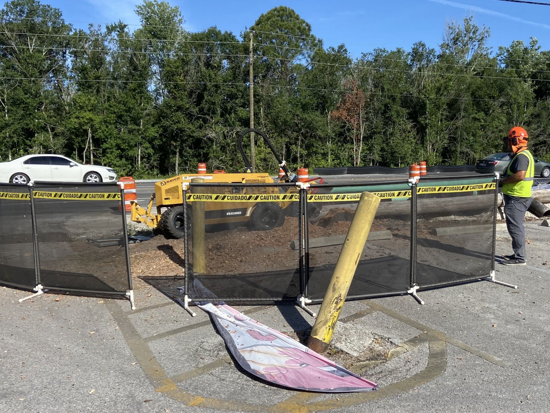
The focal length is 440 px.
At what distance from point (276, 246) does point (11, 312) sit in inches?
130

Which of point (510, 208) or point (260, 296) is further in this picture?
point (510, 208)

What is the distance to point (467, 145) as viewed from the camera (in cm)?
4291

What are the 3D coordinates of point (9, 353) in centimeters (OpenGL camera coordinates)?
(-256, -142, -423)

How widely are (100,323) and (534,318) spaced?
4.90m

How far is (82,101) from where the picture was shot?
3275 cm

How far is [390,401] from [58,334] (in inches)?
136

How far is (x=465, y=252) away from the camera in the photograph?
20.1 feet

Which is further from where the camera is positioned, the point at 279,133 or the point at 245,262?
the point at 279,133

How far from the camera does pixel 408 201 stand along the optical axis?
5.63 metres

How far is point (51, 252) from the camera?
5.95 meters

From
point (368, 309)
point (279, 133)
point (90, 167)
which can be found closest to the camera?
point (368, 309)

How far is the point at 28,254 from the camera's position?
20.0ft

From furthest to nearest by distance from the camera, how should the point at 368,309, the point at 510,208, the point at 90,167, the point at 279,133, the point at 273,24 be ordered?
the point at 273,24
the point at 279,133
the point at 90,167
the point at 510,208
the point at 368,309

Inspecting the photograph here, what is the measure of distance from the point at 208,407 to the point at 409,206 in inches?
140

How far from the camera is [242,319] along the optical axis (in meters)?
4.72

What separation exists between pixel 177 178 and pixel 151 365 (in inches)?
234

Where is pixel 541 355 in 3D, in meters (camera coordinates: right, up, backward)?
(2.46, -1.37, -4.05)

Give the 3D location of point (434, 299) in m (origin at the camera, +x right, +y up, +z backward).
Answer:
(2.04, -1.18, -5.60)

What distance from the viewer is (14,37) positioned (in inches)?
1490

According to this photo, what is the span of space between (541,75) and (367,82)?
20.0m

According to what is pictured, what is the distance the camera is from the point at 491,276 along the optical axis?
625 centimetres

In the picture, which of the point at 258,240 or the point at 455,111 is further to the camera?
the point at 455,111
